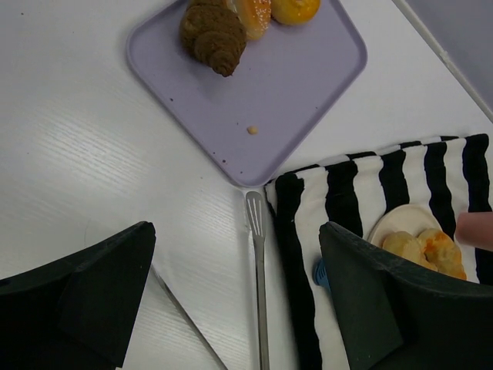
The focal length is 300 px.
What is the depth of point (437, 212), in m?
0.521
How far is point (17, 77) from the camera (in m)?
0.264
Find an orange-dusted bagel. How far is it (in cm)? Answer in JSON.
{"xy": [288, 11], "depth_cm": 35.9}
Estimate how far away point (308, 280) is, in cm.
38.0
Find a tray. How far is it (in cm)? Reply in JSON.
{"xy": [291, 73], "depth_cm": 39.3}
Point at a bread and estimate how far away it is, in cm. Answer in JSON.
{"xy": [212, 34], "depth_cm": 28.8}
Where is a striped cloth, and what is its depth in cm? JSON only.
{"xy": [442, 173], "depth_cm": 53.2}
